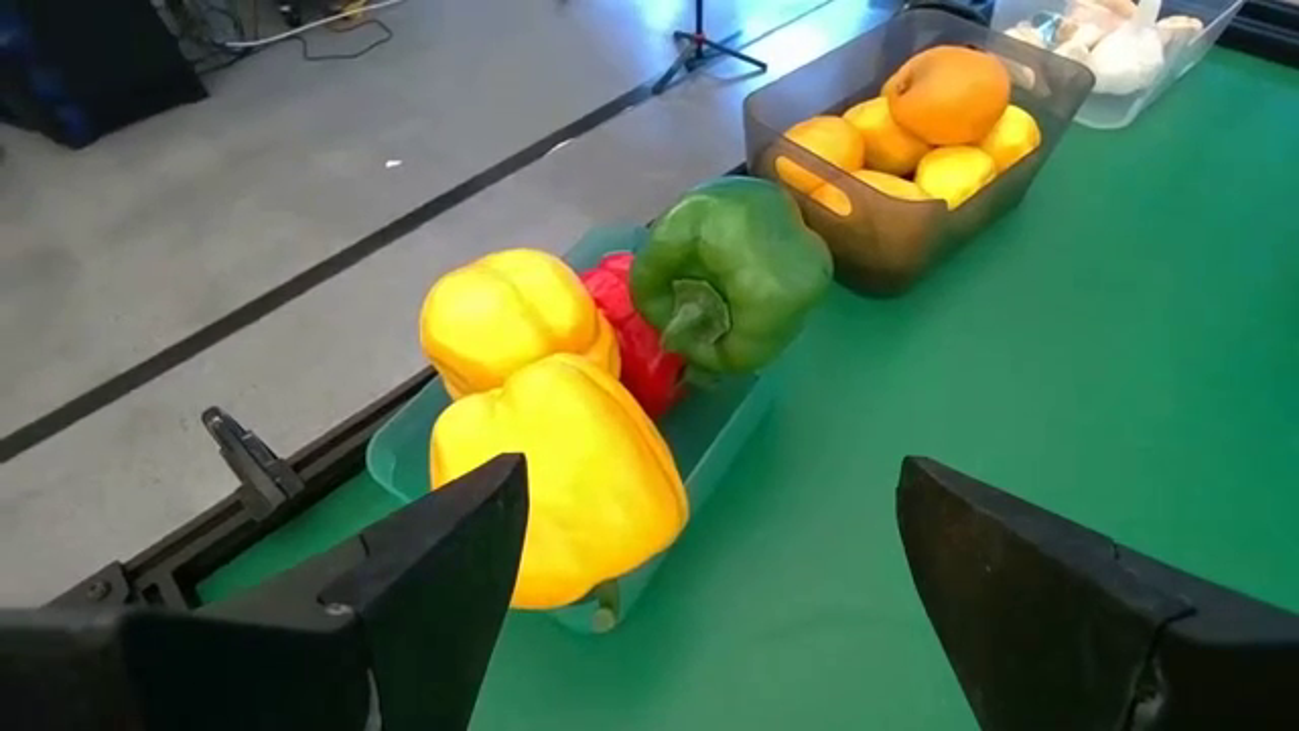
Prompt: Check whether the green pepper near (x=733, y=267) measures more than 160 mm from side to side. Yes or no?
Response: no

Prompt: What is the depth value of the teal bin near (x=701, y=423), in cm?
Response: about 34.6 cm

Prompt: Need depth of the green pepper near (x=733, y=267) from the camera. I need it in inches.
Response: about 9.8 in

